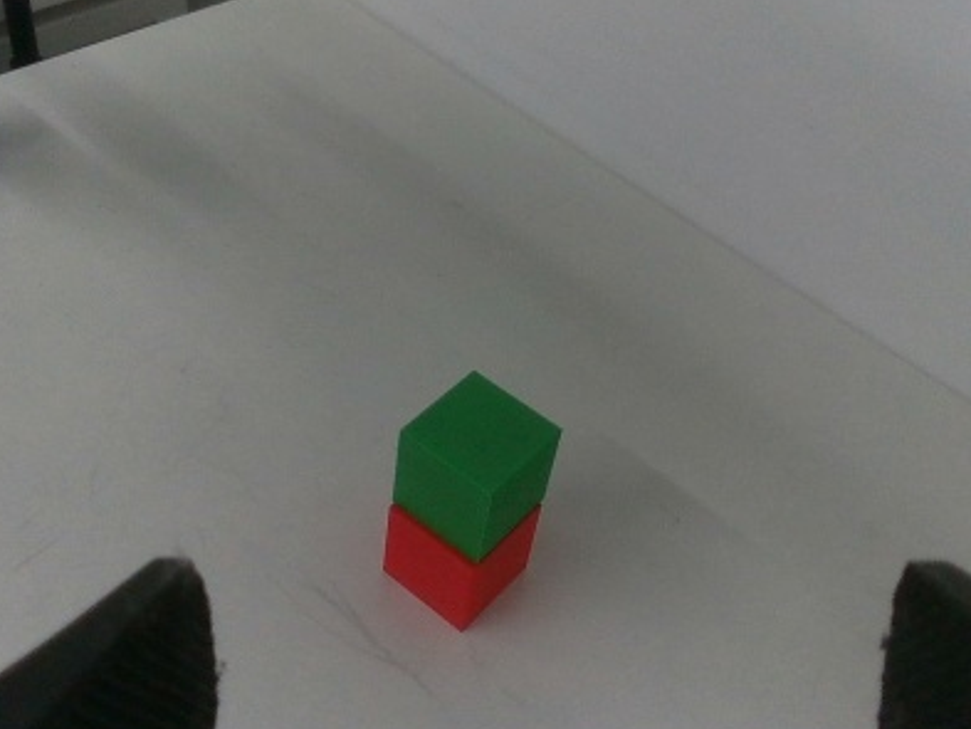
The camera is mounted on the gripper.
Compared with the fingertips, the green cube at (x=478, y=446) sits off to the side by 1.6 cm to the left.
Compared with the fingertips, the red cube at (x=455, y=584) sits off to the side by 2.7 cm to the left.
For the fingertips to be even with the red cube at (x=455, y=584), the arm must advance 34.3 cm.
